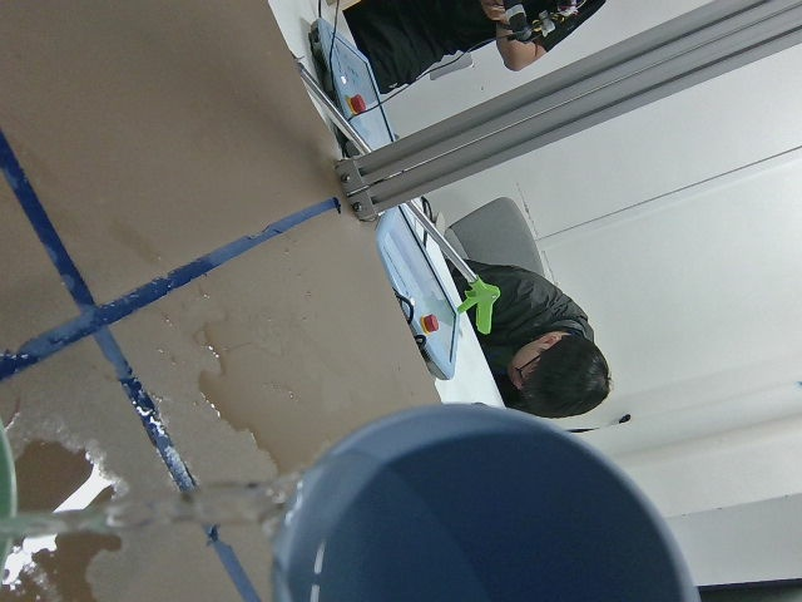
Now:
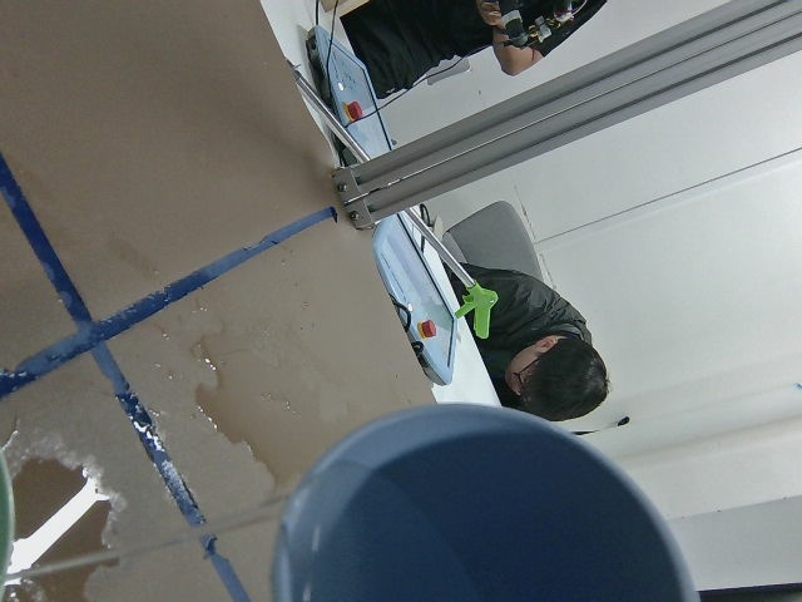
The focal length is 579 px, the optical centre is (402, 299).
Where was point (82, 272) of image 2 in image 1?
[84, 256]
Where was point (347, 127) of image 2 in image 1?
[350, 120]
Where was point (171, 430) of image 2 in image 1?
[174, 416]
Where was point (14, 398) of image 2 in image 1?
[16, 379]
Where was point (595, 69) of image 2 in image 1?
[601, 59]
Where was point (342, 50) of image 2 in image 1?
[345, 44]
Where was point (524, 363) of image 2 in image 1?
[526, 358]
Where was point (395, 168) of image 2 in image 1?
[397, 160]
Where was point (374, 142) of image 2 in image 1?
[376, 135]
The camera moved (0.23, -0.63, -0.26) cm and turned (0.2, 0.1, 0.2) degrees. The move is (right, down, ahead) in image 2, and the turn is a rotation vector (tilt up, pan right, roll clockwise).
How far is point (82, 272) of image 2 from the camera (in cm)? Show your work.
Match in image 1: (84, 256)
Lens distortion: small
With the camera's turn undone = (84, 256) rotated by (-0.2, -0.1, -0.2) degrees = (83, 259)
Disparity in y = 259 - 272 = -13 px
Pixels from centre = 259 - 299 = -40 px
Depth = (focal length · move down - pixels from centre · move ahead) / disparity = (579 · (-0.63) - (-40) · (-0.26)) / (-13) = (-364.77 - 10.4) / (-13) = -375.17 / (-13) = 28.9 cm
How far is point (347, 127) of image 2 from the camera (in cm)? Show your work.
Match in image 1: (350, 120)
Lens distortion: small
With the camera's turn undone = (350, 120) rotated by (-0.2, -0.1, -0.2) degrees = (348, 122)
Disparity in y = 122 - 127 = -5 px, too small to triangulate
Estimated depth ≈ 95.7 cm
